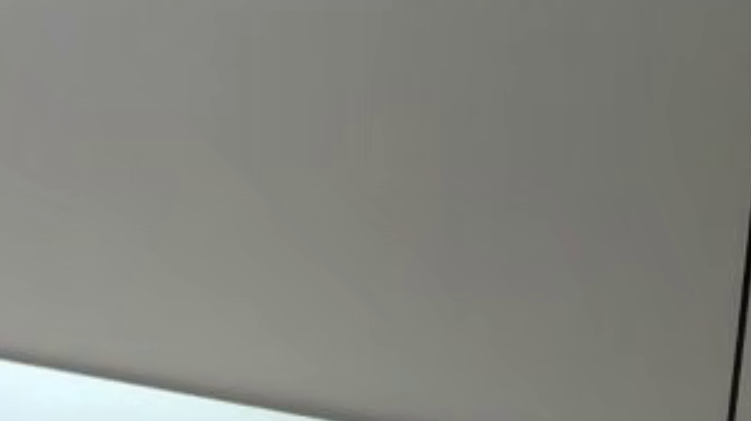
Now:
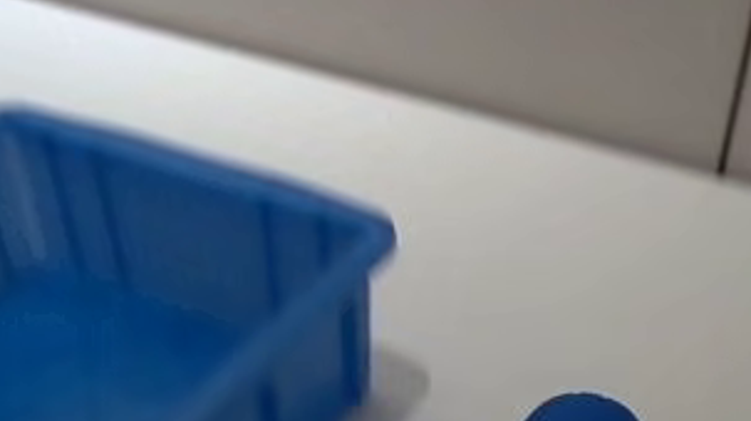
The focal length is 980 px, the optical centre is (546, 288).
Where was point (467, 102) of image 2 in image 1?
out of view
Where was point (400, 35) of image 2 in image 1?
[414, 384]
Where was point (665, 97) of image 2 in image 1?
out of view
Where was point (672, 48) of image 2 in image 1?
[667, 381]
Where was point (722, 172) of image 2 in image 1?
out of view
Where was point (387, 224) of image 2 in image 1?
out of view
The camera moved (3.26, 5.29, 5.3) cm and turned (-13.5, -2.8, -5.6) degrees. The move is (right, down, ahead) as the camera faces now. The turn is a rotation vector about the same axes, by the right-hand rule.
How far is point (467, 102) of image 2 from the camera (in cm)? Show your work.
Match in image 1: out of view, so can't triangulate
Depth by eye: about 56.5 cm
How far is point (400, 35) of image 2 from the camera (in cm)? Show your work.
Match in image 1: (414, 384)
Lens distortion: small
Corrected for the turn = (414, 384) rotated by (13.5, 2.8, 5.6) degrees = (465, 141)
Parallax in y = 141 - 35 = 106 px
Pixels from centre = 141 - 288 = -147 px
Depth = (focal length * move down - pixels from centre * move ahead) / parallax = (980 * 5.29 - (-147) * 5.3) / 106 = (5184.2 - (-779.1)) / 106 = 5963.3 / 106 = 56.3 cm
